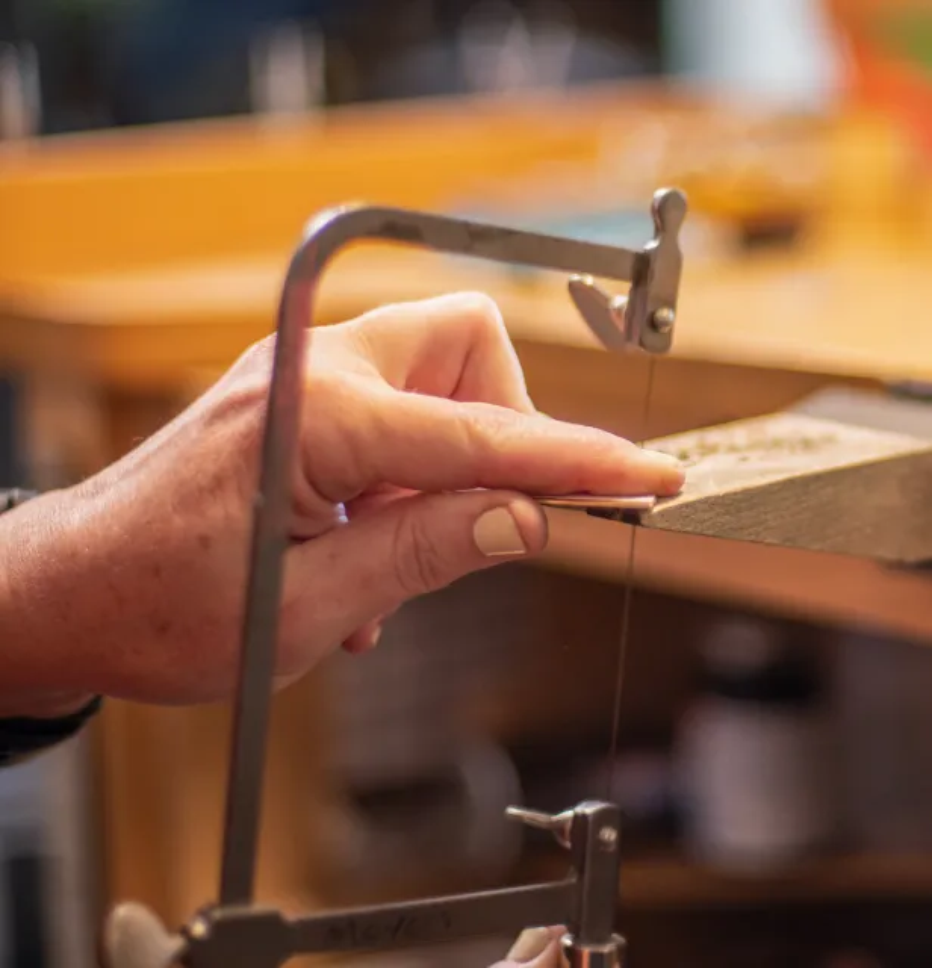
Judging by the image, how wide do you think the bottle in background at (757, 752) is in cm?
7.9 cm
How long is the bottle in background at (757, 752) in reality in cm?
13.0 cm
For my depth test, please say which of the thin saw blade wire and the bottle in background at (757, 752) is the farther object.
the bottle in background
